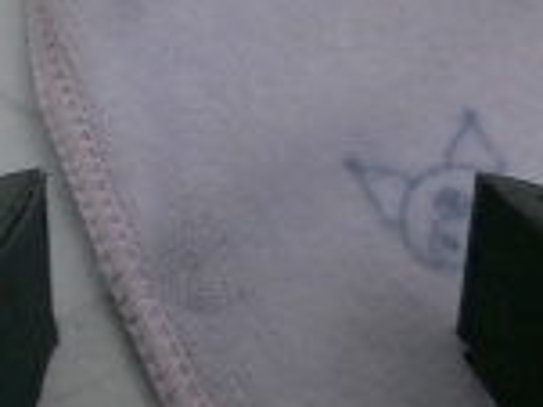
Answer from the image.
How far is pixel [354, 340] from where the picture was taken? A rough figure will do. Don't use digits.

eleven centimetres

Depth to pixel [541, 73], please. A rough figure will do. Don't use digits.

fifteen centimetres

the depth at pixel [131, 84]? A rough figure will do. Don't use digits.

thirteen centimetres

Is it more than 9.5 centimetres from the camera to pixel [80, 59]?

yep

